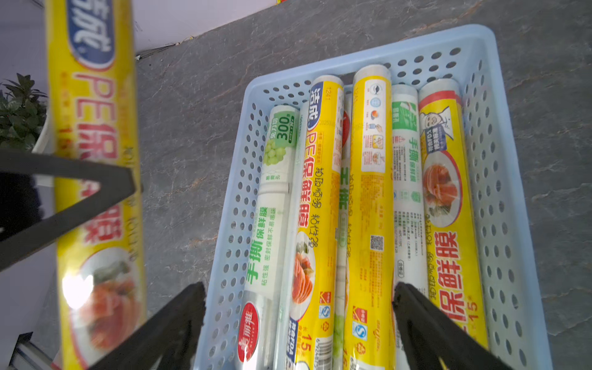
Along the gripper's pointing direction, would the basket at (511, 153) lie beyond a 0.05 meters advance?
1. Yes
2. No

1

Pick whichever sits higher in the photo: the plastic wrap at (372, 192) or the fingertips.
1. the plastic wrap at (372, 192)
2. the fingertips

1

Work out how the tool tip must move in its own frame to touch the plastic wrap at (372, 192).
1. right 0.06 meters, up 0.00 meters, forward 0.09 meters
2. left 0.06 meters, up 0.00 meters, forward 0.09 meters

1

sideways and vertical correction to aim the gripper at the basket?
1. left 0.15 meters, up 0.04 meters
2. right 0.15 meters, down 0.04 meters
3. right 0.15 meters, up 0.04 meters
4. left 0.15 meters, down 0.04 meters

3

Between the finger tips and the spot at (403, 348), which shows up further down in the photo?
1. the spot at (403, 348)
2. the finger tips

1

